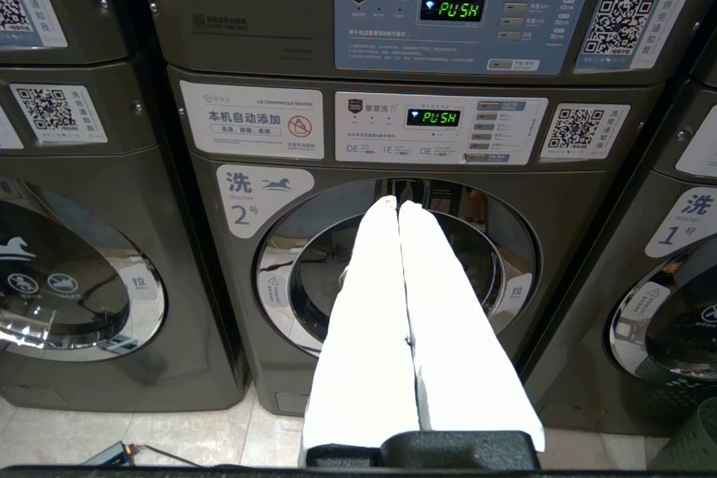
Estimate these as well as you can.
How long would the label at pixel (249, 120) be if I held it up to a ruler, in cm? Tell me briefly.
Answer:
Probably 18.8 centimetres.
